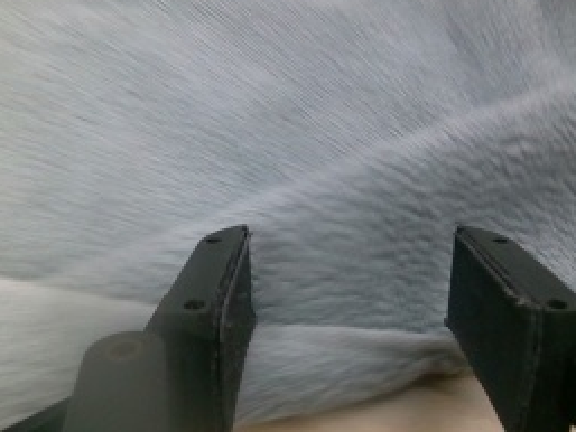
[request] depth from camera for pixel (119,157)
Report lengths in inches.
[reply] 6.0
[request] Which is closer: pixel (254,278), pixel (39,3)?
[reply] pixel (254,278)
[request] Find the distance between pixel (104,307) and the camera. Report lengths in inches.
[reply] 4.4
